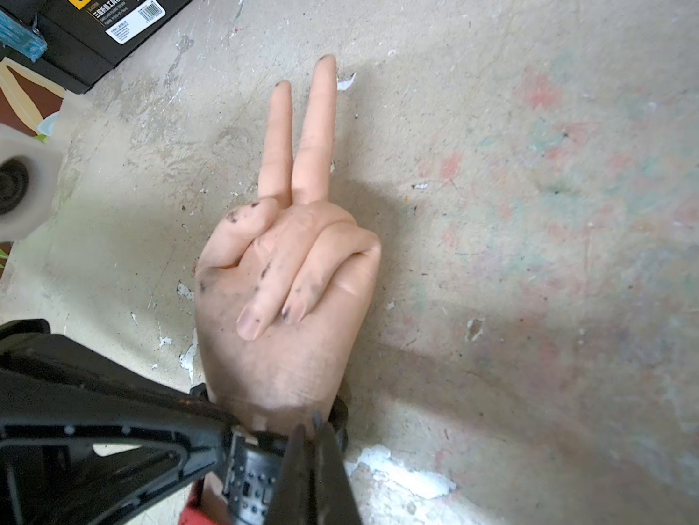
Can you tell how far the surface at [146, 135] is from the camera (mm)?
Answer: 317 mm
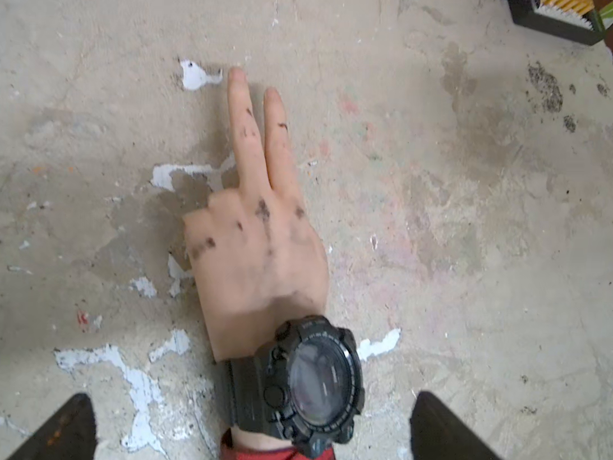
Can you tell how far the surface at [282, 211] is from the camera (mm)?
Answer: 207 mm
